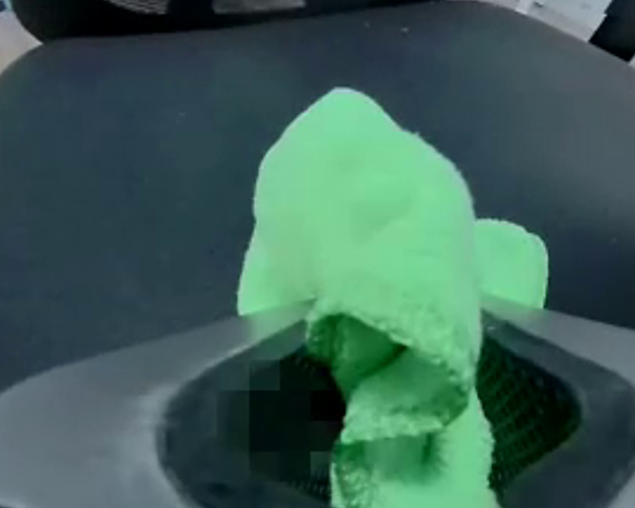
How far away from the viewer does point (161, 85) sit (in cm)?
20.1

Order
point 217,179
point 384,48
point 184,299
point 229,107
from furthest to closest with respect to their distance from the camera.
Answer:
point 384,48
point 229,107
point 217,179
point 184,299

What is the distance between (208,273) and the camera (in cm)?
13.7

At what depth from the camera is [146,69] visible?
0.211 meters

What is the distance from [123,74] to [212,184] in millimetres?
124

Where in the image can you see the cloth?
(377, 295)

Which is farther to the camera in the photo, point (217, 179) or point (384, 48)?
point (384, 48)

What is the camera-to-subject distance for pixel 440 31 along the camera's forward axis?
0.252 metres

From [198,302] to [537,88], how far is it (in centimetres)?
24.2

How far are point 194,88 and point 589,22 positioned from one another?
2233 mm

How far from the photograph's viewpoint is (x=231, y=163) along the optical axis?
0.551 feet

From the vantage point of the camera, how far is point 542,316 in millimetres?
88

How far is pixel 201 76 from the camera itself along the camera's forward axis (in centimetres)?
20.8

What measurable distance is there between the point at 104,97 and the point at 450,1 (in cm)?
34.1

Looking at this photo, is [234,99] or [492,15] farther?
[492,15]

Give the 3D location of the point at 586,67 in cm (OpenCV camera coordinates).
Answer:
(21.8, -14.0, 20.6)

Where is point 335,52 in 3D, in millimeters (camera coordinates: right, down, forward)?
(8, -144, 232)

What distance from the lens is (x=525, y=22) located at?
251mm
